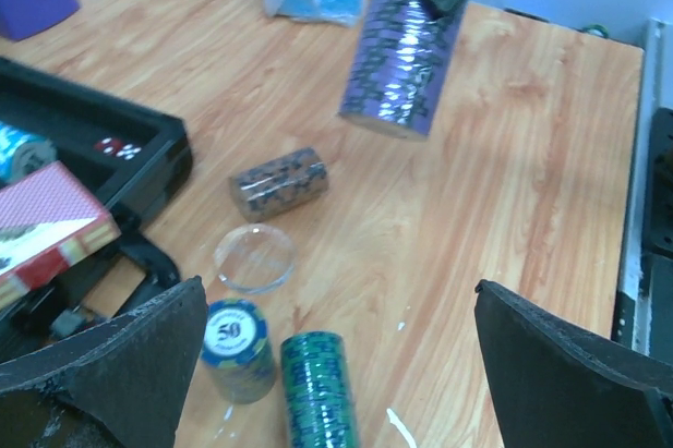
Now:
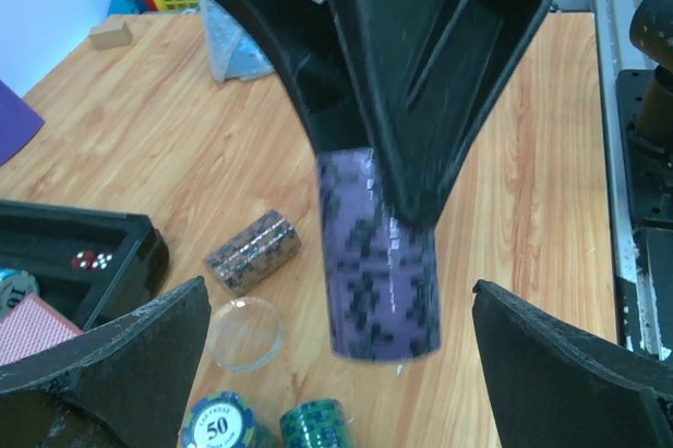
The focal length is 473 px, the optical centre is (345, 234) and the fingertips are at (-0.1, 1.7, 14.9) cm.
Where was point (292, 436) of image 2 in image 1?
[295, 359]
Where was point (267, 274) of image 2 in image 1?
[289, 207]
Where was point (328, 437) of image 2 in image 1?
[329, 368]
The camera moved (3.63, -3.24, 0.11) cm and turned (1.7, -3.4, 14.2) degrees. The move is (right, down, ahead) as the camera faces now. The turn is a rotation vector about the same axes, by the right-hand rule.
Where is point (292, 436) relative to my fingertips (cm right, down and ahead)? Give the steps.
Match in image 1: (295, 359)
Lens distortion: small
With the camera's turn undone = (295, 359) rotated by (-1.7, 3.4, -14.2) degrees = (357, 379)
Parallax in x = 357 - 292 = 65 px
Pixels from centre = 357 - 345 = 12 px
Depth = (focal length * move right - pixels from centre * move ahead) / parallax = (473 * 3.63 - 12 * 0.11) / 65 = (1716.99 - 1.32) / 65 = 1715.67 / 65 = 26.4 cm
Right of the camera = (x - centre x) * depth / focal length = (292 - 345) * 26.4 / 473 = -3.0 cm
Down from the camera = (y - centre y) * depth / focal length = (436 - 234) * 26.4 / 473 = 11.3 cm
Offset = (right, down, depth) - fingertips = (-3.0, 11.3, 26.4) - (-0.1, 1.7, 14.9) = (-2.9, 9.6, 11.5) cm
Between the fingers? no
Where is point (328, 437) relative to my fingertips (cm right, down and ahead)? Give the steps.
Match in image 1: (329, 368)
Lens distortion: small
With the camera's turn undone = (329, 368) rotated by (-1.7, 3.4, -14.2) degrees = (392, 380)
Parallax in x = 392 - 328 = 64 px
Pixels from centre = 392 - 345 = 47 px
Depth = (focal length * move right - pixels from centre * move ahead) / parallax = (473 * 3.63 - 47 * 0.11) / 64 = (1716.99 - 5.17) / 64 = 1711.82 / 64 = 26.7 cm
Right of the camera = (x - centre x) * depth / focal length = (328 - 345) * 26.7 / 473 = -1.0 cm
Down from the camera = (y - centre y) * depth / focal length = (437 - 234) * 26.7 / 473 = 11.5 cm
Offset = (right, down, depth) - fingertips = (-1.0, 11.5, 26.7) - (-0.1, 1.7, 14.9) = (-0.9, 9.8, 11.8) cm
Between the fingers? no
